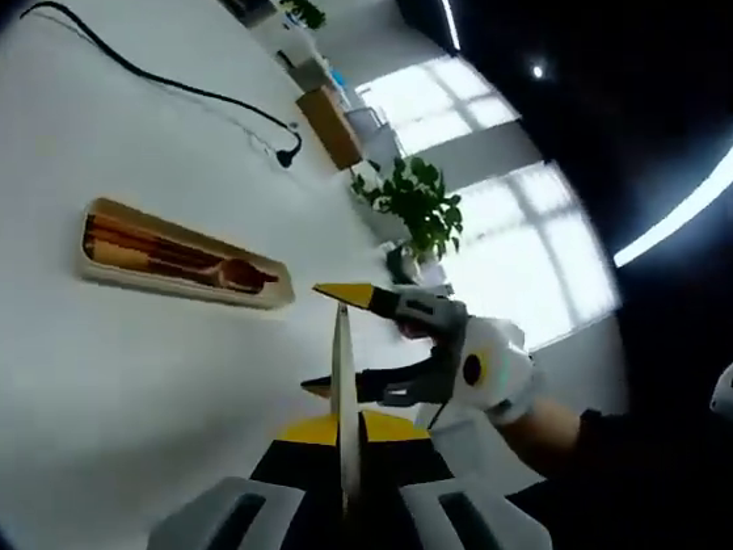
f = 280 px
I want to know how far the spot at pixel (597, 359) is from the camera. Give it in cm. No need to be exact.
Approximately 167 cm.

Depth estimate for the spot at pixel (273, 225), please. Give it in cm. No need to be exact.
Approximately 36 cm.

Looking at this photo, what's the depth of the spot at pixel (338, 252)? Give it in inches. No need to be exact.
Approximately 23 in.

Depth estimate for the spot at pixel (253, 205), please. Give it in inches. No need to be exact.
Approximately 13 in.

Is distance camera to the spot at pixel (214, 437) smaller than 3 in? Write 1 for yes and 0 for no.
0

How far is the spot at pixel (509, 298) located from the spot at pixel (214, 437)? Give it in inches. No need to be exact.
Approximately 94 in.

